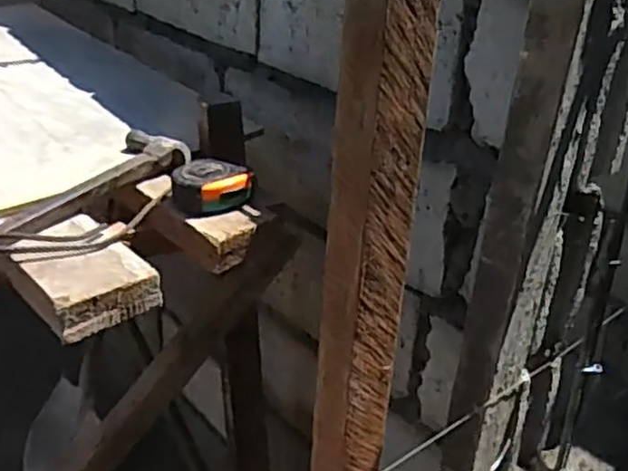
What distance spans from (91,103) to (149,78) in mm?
167

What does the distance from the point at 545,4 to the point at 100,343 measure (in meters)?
1.311

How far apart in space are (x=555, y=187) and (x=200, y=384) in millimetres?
1072

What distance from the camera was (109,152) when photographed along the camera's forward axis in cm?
95.1

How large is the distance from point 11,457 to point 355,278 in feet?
4.977

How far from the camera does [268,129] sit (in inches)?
43.47

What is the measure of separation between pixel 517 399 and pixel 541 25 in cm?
46.7

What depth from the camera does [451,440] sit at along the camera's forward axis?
33.68 inches

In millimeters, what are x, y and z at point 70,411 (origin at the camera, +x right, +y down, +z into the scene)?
(-598, 432, 1777)

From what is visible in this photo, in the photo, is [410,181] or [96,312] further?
[96,312]

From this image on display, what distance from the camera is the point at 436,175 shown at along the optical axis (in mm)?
867

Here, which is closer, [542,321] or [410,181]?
[410,181]

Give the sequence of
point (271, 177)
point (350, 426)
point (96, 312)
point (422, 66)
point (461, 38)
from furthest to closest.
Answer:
point (271, 177), point (461, 38), point (96, 312), point (350, 426), point (422, 66)

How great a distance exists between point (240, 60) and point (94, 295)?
58.2cm

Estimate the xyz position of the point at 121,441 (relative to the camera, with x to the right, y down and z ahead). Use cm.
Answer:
(-26.6, 28.7, 100.3)

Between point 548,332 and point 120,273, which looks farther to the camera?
point 548,332

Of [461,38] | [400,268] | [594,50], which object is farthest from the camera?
[461,38]

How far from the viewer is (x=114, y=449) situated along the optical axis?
100.1cm

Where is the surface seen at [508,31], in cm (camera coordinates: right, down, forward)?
(21.4, -22.5, 72.9)

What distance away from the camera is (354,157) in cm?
45.3

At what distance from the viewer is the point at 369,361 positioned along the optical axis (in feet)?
1.761

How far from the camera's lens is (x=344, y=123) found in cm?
45.4

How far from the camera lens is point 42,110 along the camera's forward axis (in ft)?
3.434
